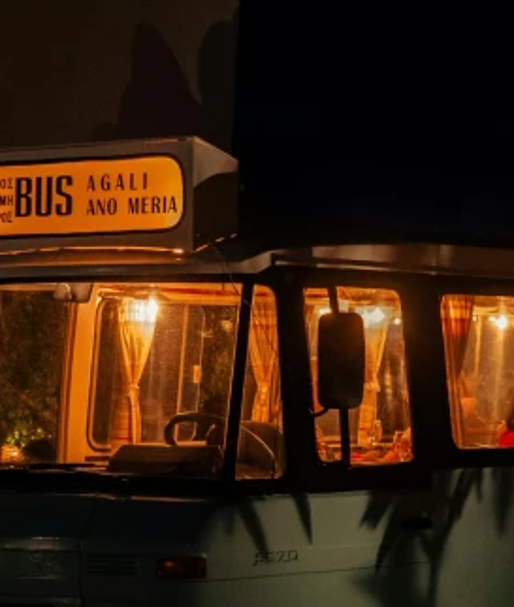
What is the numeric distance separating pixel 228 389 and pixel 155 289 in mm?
762

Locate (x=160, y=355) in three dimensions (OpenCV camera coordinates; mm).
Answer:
(-426, 230, 9640)

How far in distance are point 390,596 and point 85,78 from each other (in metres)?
10.2

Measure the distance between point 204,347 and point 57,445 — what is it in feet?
2.96

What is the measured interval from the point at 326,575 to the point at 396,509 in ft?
2.03

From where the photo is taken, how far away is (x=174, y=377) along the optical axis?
955 centimetres

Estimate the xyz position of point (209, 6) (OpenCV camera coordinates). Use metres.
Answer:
(-0.43, -2.74, 20.29)

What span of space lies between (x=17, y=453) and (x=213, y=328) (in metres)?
1.10

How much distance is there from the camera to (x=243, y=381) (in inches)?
358

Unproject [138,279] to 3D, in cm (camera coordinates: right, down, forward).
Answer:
(-51, -10, 941)

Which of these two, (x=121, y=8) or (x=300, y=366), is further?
(x=121, y=8)

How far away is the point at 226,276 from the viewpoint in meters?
9.23

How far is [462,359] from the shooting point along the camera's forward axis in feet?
34.2

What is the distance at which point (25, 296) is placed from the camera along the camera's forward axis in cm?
994

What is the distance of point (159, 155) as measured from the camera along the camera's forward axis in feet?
31.2

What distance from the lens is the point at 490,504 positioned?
10476mm

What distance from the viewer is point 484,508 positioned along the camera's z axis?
411 inches

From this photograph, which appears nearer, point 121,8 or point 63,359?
point 63,359

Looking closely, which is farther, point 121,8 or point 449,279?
point 121,8

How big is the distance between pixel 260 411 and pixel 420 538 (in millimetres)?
1261

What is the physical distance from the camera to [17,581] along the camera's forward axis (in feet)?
29.5
